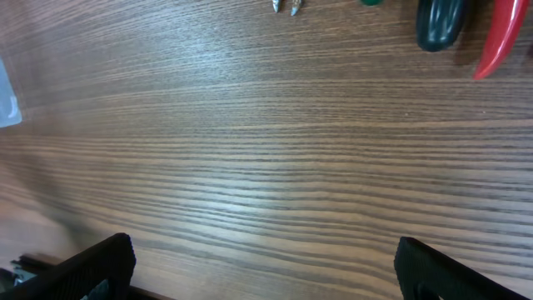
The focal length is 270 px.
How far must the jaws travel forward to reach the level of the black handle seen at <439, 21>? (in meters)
The black handle seen at <439, 21>: 0.083 meters.
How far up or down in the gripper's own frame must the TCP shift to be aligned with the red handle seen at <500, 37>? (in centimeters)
For the arm to point straight at the red handle seen at <500, 37>, its up/down shift in the end effector's frame is 6.6 centimeters up.
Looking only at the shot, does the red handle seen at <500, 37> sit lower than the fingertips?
No.
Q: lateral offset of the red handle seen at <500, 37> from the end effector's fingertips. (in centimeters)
For the red handle seen at <500, 37>: 11.7 centimeters right.
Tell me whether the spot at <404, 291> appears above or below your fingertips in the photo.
In the photo, the spot at <404, 291> is below the fingertips.
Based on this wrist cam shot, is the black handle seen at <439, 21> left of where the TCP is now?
no
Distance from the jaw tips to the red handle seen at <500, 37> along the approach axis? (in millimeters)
73 millimeters from the fingertips.
